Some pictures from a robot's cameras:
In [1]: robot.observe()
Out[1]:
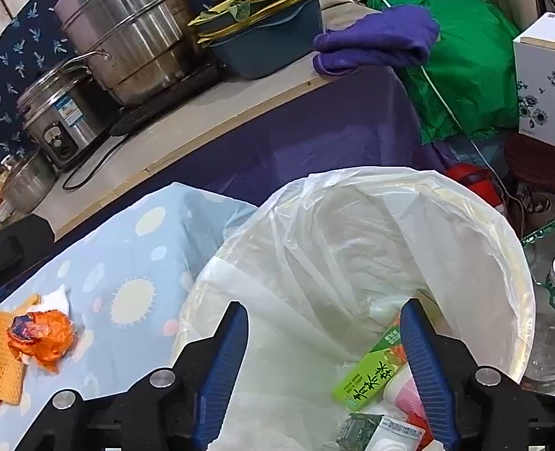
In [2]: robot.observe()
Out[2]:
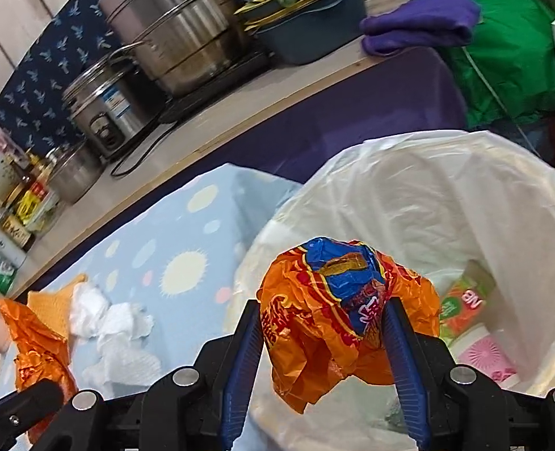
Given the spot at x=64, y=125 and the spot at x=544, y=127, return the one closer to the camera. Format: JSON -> {"result": "spot at x=544, y=127"}
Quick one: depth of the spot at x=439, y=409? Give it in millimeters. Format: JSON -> {"result_mm": 66}
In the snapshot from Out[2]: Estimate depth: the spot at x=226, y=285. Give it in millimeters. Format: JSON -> {"result_mm": 341}
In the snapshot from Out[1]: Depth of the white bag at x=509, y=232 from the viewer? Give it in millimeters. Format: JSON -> {"result_mm": 183}
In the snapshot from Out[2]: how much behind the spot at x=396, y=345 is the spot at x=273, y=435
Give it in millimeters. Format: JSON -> {"result_mm": 77}
